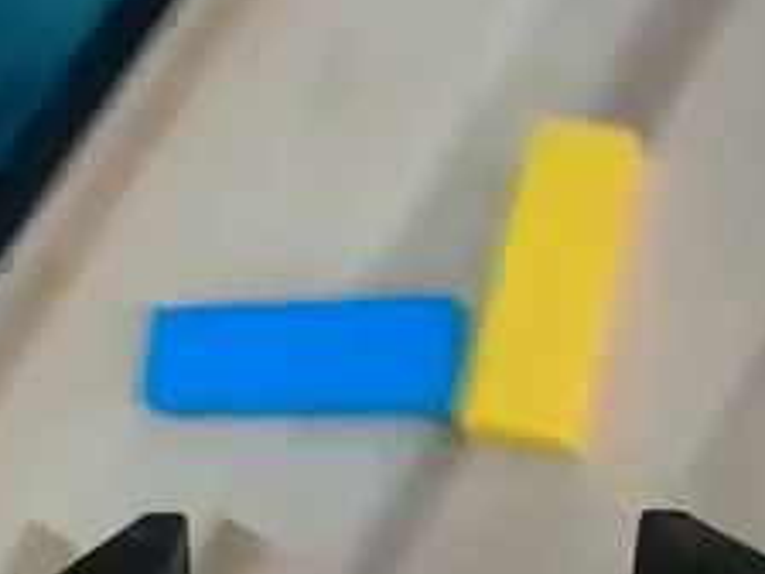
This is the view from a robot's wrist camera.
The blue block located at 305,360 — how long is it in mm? 75mm
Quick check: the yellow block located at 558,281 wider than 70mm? no
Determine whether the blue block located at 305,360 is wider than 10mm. yes
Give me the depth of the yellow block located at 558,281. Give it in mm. 242mm
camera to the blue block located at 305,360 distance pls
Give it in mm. 254mm
